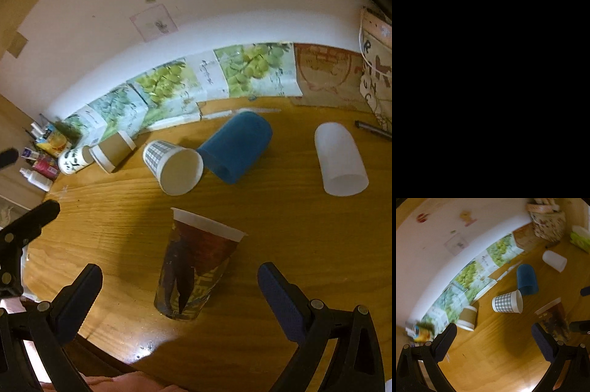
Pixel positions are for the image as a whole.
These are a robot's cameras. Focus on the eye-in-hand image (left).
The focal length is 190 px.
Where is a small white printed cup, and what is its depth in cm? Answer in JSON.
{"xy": [74, 159], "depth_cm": 41.2}
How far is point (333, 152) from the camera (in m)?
0.163
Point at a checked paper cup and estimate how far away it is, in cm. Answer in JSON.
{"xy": [173, 165], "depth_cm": 24.5}
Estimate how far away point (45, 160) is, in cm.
48.7
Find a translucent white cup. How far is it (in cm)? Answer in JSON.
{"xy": [339, 158], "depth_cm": 15.5}
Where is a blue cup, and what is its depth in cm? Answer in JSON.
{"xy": [235, 145], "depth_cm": 21.9}
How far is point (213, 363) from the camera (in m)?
0.178
